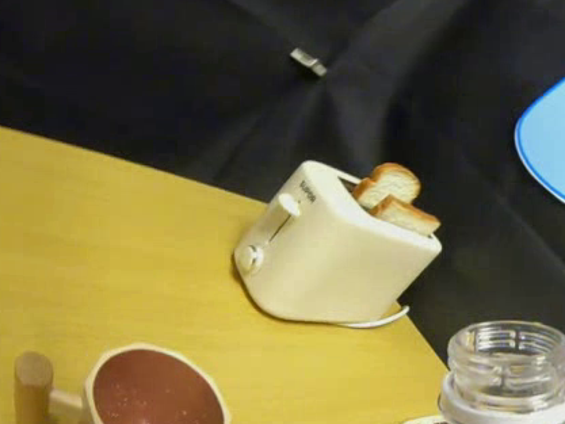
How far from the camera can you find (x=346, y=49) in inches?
41.89

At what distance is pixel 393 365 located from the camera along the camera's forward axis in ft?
1.70

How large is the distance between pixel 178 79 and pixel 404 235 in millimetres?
788

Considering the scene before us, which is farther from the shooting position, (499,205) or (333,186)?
(499,205)

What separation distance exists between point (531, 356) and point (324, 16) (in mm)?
1099

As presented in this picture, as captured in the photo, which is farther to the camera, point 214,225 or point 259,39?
point 259,39

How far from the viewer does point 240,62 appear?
103.5 cm

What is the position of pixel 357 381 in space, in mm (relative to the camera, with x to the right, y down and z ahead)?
(73, 210, 450)

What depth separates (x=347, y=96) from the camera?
3.473 feet

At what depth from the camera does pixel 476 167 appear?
2.320ft

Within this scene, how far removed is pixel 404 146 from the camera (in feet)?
2.76

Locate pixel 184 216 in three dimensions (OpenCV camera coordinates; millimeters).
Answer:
(-145, -1, 642)

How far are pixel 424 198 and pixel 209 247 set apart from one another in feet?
1.29

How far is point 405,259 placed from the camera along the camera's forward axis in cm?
50.0

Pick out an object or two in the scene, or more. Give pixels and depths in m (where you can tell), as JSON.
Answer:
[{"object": "table", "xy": [39, 235]}, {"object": "cream toaster", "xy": [331, 255], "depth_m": 0.452}]

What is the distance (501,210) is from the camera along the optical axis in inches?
25.29

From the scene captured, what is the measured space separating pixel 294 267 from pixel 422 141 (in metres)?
0.48

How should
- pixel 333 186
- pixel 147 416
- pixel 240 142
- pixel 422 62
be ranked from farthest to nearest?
pixel 240 142
pixel 422 62
pixel 333 186
pixel 147 416
